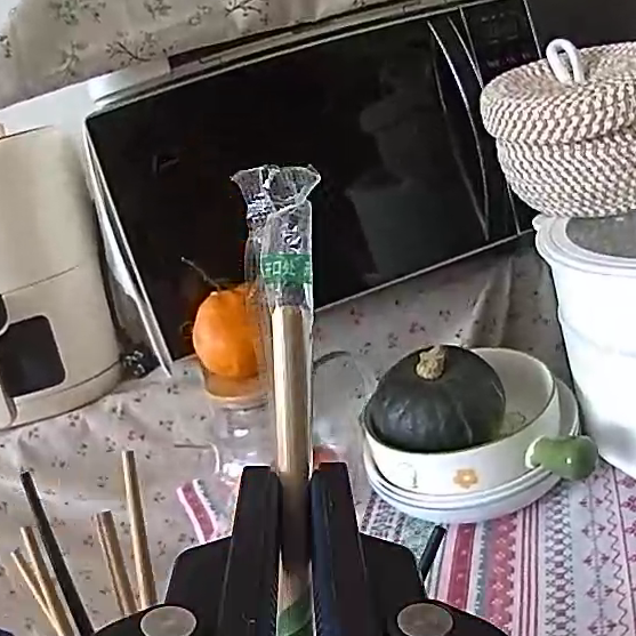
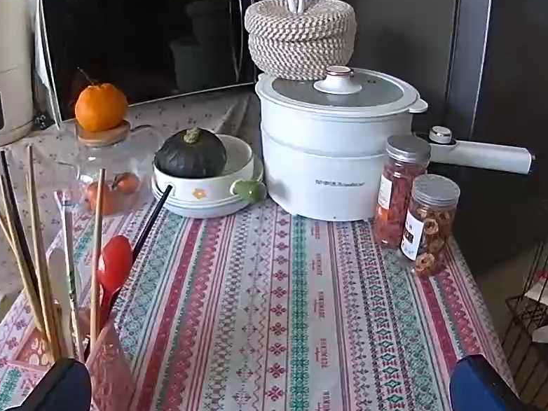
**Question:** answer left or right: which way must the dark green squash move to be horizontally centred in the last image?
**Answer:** right

